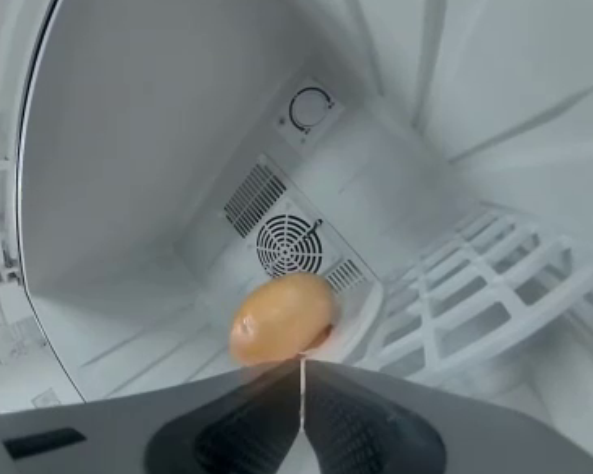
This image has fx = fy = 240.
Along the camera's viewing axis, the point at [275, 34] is 6.6 in out.
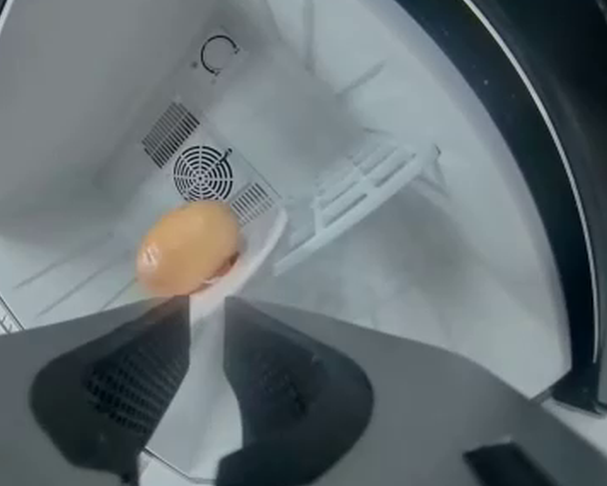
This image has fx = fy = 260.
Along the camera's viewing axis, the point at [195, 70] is 9.3 in out.
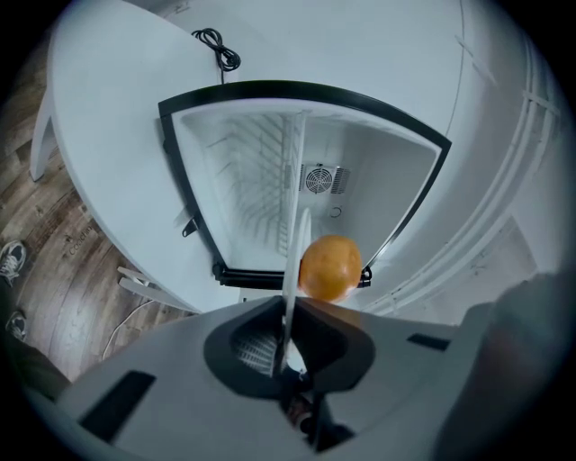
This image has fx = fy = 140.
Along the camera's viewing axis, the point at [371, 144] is 12.1 in out.
